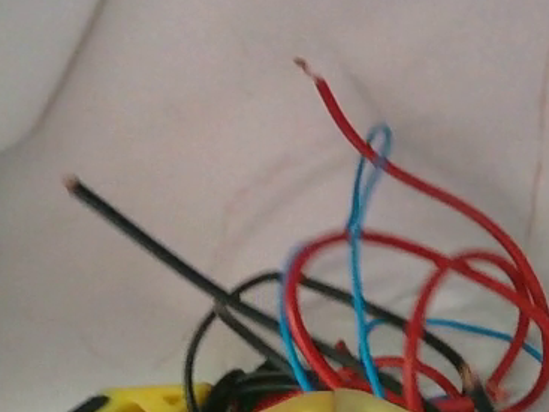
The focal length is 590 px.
What's the camera depth reading for pixel (180, 244), in millimeters?
Answer:
227 mm
Which one is deeper in the image, pixel (470, 36) or pixel (27, 167)?
Answer:
pixel (27, 167)
Of pixel (374, 185) and pixel (181, 147), is the latter farther from the camera? True or false?
Answer:
true
Would you say pixel (314, 210) sits under 96 mm away from the camera? True or false?
Answer:
false
I'd like the distance from the camera to pixel (255, 108). In millimeters, please.
Answer:
198 mm
